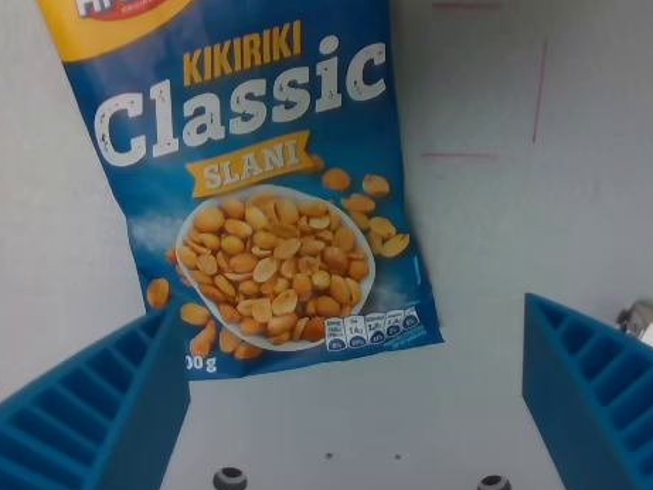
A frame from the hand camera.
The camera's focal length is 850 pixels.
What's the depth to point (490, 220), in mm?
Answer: 317
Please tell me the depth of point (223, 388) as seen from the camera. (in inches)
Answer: 14
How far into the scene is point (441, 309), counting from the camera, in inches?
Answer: 13
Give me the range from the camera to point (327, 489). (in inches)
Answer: 15
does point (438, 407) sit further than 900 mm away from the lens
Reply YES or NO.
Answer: NO
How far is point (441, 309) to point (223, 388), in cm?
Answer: 9
